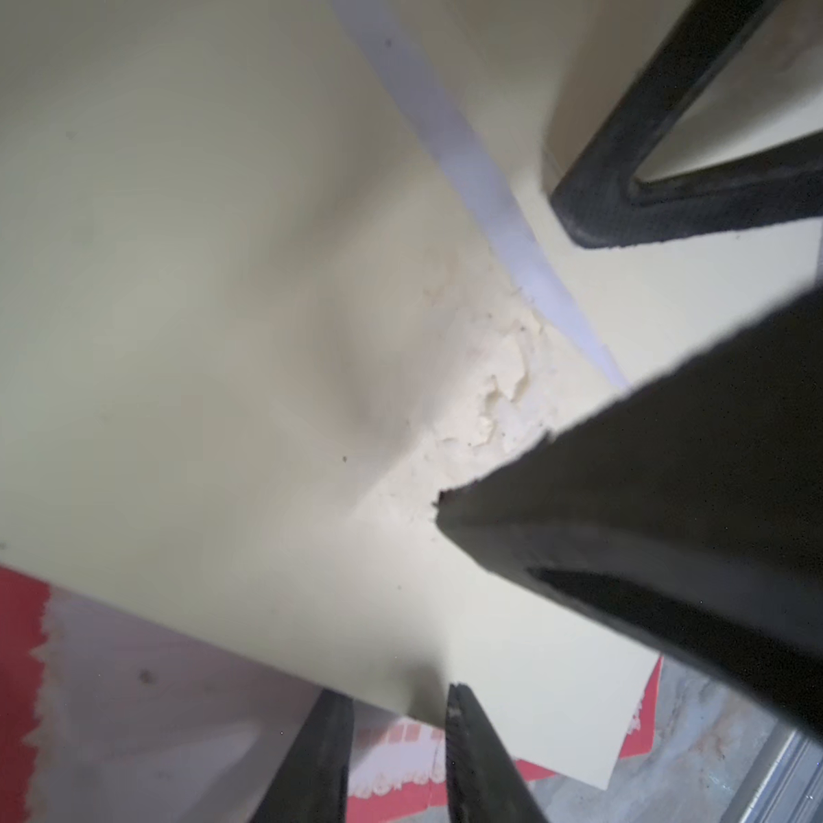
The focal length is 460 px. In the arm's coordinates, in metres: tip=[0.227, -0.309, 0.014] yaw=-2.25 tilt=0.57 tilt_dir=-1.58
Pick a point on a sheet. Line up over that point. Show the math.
Sheet: pixel (155, 335)
Where the gripper would land: (389, 695)
Gap right in the picture ≈ -0.040 m
Gap up in the picture ≈ 0.068 m
Picture right, in the arm's axes = (cos(yaw), sin(yaw)) = (cos(-2.25), sin(-2.25)) = (-0.628, -0.778)
Picture up, in the arm's axes = (-sin(yaw), cos(yaw)) = (0.778, -0.628)
Move = gap right × picture right + gap up × picture up = -0.040 × (-0.628, -0.778) + 0.068 × (0.778, -0.628) = (0.078, -0.012) m
Goal = tip + move = (0.227, -0.309) + (0.078, -0.012) = (0.305, -0.321) m
Distance to move = √(0.078² + (-0.012)²) = 0.079 m
Lined up to begin with (within 0.02 m)? 0.079 ≥ 0.02, so no
